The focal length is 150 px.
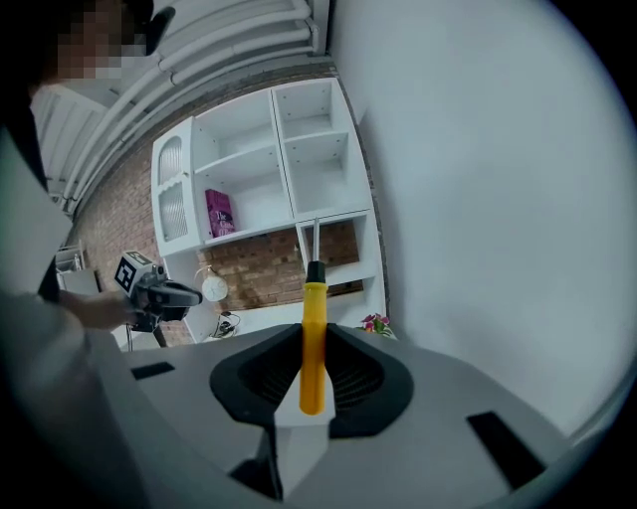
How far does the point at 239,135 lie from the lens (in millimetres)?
713

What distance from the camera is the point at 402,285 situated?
72.5 cm

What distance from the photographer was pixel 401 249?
2.235 feet

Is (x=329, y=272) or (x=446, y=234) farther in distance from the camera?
(x=329, y=272)

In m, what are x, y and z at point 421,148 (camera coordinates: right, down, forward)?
(0.334, -0.337, 0.377)

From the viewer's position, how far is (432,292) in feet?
1.575

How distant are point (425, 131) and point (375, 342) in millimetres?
577

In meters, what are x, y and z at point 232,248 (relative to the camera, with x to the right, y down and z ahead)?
(-0.556, -0.020, 0.876)

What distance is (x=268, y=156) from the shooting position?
58.3cm

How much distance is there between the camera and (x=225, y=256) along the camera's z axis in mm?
882

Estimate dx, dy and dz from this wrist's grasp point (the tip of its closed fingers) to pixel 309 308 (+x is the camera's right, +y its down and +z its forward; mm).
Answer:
(-1, -9, 2)

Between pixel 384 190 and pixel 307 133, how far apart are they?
54.4 cm

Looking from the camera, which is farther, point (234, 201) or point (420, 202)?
point (234, 201)

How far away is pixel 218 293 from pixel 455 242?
0.998 meters

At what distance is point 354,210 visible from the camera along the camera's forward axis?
21.54 inches

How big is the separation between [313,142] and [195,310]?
106.6 cm

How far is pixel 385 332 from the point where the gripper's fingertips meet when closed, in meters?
0.468

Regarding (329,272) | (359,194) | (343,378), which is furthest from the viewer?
(329,272)

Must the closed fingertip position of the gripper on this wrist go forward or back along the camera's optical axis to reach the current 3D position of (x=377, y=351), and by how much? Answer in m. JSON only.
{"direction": "back", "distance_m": 0.038}

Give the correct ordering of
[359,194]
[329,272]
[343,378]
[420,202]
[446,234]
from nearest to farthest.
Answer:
1. [343,378]
2. [446,234]
3. [420,202]
4. [359,194]
5. [329,272]

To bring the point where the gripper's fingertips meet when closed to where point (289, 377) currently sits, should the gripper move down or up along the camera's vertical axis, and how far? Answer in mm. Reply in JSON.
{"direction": "down", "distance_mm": 34}

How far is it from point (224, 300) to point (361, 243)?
980mm

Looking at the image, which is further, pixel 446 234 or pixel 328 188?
pixel 328 188

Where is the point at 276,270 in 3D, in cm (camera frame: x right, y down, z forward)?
(-27.0, 12.3, 90.4)

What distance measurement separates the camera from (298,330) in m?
0.101

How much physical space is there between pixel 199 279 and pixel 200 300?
2.426 feet

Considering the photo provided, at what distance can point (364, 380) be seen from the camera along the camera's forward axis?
0.063 metres
